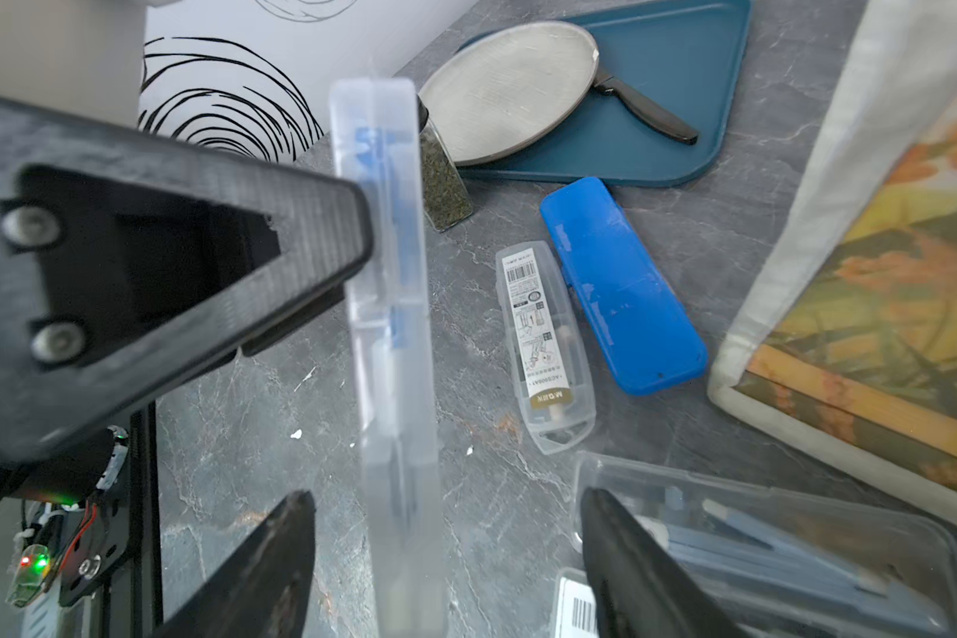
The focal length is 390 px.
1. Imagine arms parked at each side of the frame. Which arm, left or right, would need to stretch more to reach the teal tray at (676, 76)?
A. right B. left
B. left
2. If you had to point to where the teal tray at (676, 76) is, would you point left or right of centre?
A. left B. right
B. right
